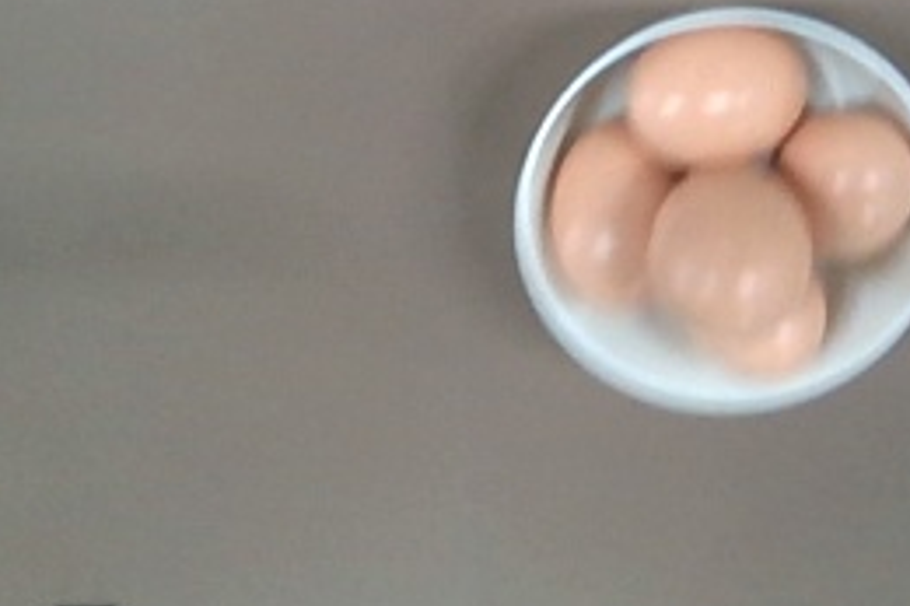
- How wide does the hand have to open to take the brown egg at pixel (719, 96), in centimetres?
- For the brown egg at pixel (719, 96), the width is 4.9 centimetres.
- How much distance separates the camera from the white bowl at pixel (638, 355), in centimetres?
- The distance between the lens and the white bowl at pixel (638, 355) is 39.3 centimetres.
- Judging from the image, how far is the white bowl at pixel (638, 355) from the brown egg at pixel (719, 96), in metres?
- A string stretched from the white bowl at pixel (638, 355) to the brown egg at pixel (719, 96) would measure 0.084 metres.
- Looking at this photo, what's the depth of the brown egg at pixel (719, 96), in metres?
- The distance from the camera to the brown egg at pixel (719, 96) is 0.359 metres.
